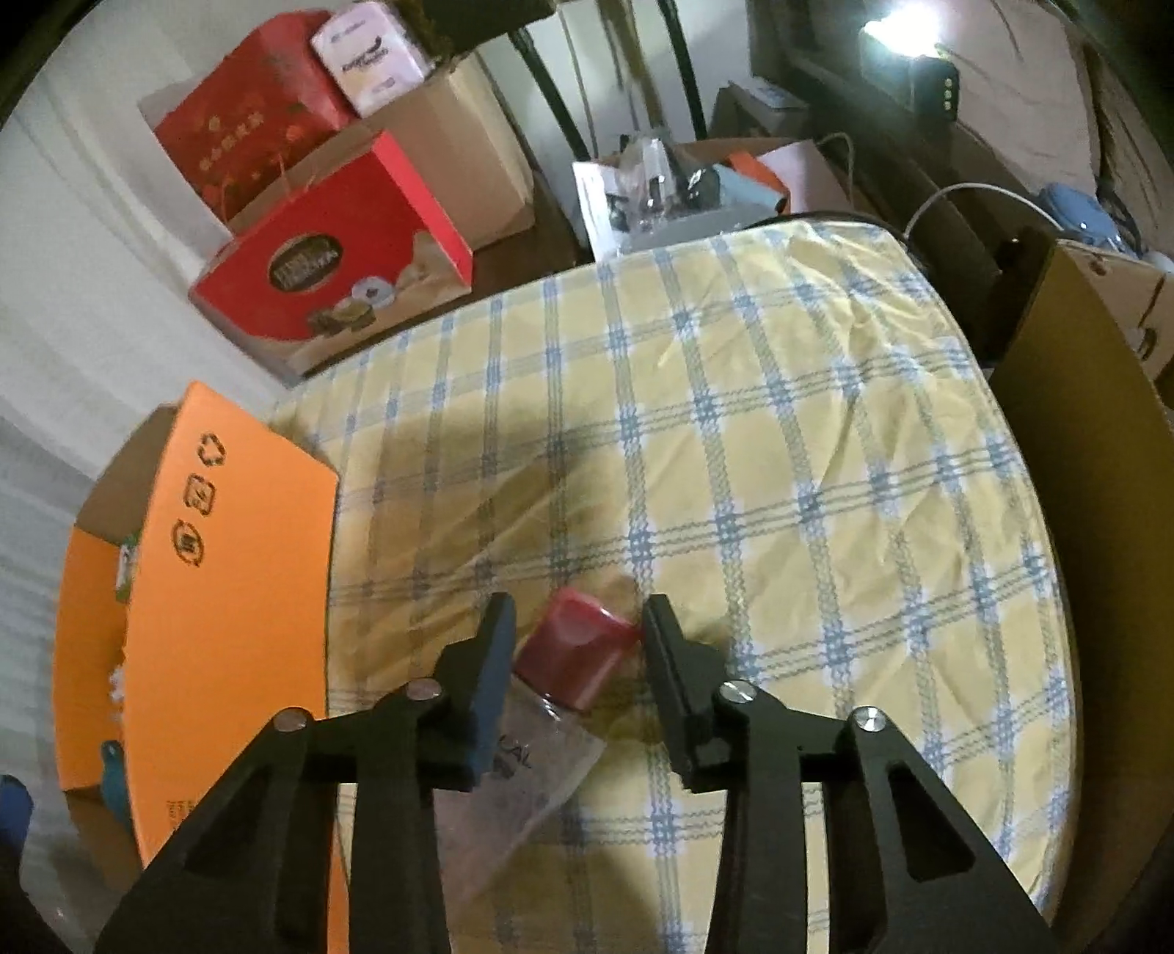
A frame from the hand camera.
Estimate where the bottle is relative to the camera in 3D, returning x, y, z in metres with axes x forward, y left, z up. (0.103, 0.008, -0.070)
